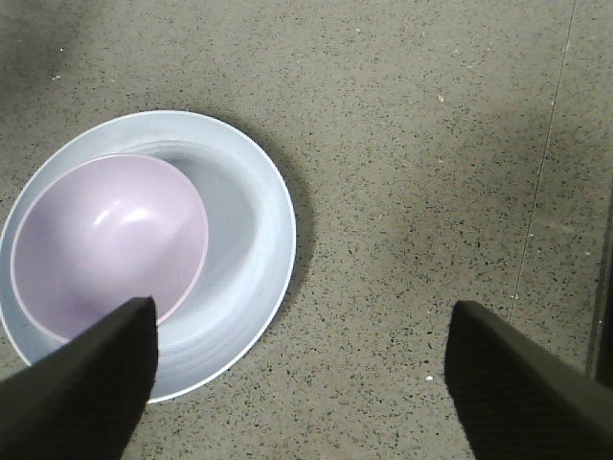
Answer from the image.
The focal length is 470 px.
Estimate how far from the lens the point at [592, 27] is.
Approximately 0.436 m.

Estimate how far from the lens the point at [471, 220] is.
Approximately 0.373 m.

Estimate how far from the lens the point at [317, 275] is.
Approximately 0.364 m.

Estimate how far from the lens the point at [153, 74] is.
Approximately 0.448 m.

